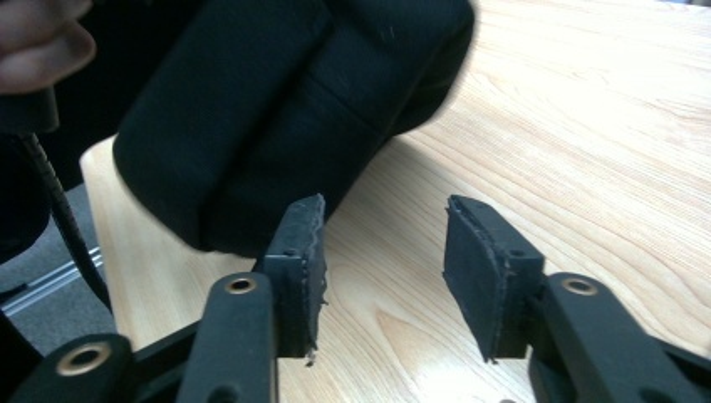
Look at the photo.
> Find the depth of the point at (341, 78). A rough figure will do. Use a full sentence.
In camera coordinates, the point at (341, 78) has a depth of 14 centimetres.
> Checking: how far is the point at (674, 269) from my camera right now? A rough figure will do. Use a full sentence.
The scene depth at the point at (674, 269) is 19 centimetres.
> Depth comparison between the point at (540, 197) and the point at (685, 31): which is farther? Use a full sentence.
Of the point at (540, 197) and the point at (685, 31), the more distant from the viewpoint is the point at (685, 31).
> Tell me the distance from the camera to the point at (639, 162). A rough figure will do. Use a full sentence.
From where the picture was taken, the point at (639, 162) is about 24 centimetres away.
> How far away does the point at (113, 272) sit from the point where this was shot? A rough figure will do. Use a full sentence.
In camera coordinates, the point at (113, 272) has a depth of 26 centimetres.
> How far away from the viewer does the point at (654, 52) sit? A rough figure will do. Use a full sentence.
Measured from the camera, the point at (654, 52) is 33 centimetres away.
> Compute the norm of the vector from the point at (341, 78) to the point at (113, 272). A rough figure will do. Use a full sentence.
A string stretched from the point at (341, 78) to the point at (113, 272) would measure 22 centimetres.
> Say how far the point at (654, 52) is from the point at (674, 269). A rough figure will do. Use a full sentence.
Measured point to point, the point at (654, 52) and the point at (674, 269) are 25 centimetres apart.
